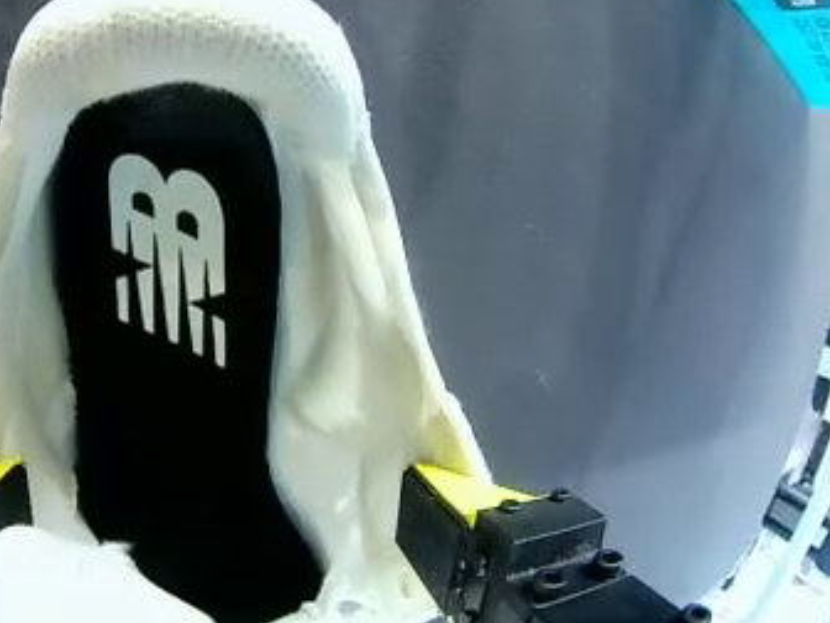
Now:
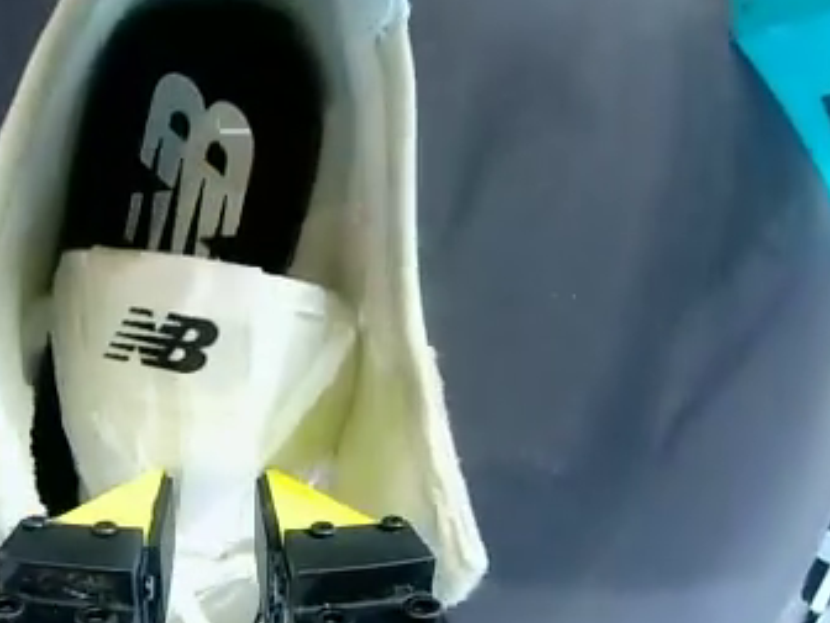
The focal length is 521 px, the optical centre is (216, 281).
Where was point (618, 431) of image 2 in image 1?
[600, 327]
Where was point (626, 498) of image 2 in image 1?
[617, 381]
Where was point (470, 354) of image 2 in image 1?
[454, 300]
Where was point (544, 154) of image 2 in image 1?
[492, 96]
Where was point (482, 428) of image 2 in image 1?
[477, 360]
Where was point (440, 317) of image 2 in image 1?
[422, 276]
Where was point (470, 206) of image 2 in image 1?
[431, 166]
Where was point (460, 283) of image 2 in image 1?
[434, 240]
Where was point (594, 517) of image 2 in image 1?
[592, 406]
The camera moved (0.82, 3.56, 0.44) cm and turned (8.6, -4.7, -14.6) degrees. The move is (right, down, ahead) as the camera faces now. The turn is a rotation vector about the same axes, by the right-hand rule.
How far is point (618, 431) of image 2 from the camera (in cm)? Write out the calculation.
Same point in image 1: (600, 327)
Lens distortion: too large to triangulate
Estimated depth ≈ 19.0 cm
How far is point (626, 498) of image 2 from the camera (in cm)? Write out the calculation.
Same point in image 1: (617, 381)
Lens distortion: too large to triangulate
Estimated depth ≈ 19.4 cm
